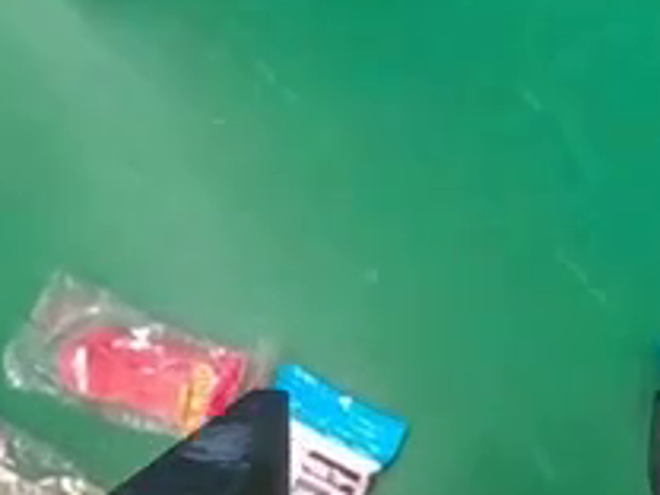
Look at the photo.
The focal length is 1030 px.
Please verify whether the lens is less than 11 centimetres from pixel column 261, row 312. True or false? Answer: False
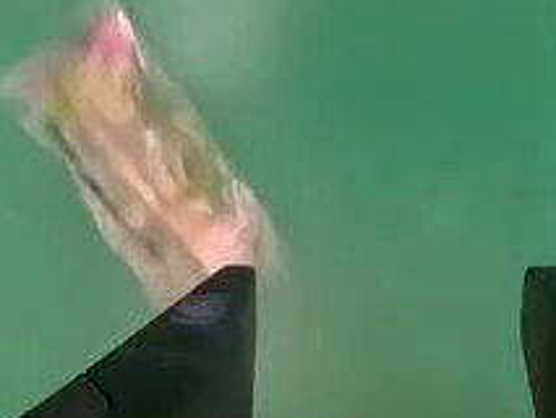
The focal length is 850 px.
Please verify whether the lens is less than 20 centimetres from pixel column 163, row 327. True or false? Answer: True
